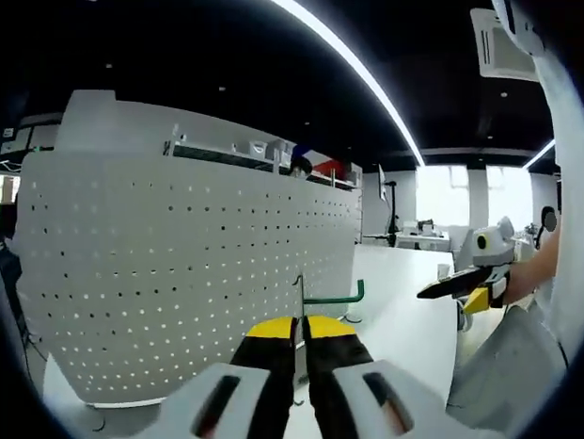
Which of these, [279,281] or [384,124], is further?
[384,124]

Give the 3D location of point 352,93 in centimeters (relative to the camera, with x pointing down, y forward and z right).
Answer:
(-186.2, 242.0, 87.6)

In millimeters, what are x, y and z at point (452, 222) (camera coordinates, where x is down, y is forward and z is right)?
(69, 3956, 4208)

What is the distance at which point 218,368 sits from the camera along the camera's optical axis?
0.172 feet

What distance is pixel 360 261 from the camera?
128.3 centimetres

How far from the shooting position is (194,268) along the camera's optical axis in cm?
23.5

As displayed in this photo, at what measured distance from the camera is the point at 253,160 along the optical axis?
265.8cm

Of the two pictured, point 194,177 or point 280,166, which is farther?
point 280,166

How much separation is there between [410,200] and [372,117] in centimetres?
288.5

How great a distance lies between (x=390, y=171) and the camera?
517.1 cm

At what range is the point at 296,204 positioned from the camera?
1.220 ft

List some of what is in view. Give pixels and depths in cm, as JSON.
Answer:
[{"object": "white table", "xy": [407, 322], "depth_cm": 45.8}, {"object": "white perforated board", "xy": [181, 266], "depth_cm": 22.2}]

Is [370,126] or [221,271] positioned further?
[370,126]

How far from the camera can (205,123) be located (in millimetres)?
2508

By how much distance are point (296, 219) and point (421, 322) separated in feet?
1.598

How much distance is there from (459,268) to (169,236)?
1.363 m

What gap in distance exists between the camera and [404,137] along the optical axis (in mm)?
2983

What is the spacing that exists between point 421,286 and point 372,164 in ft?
16.352
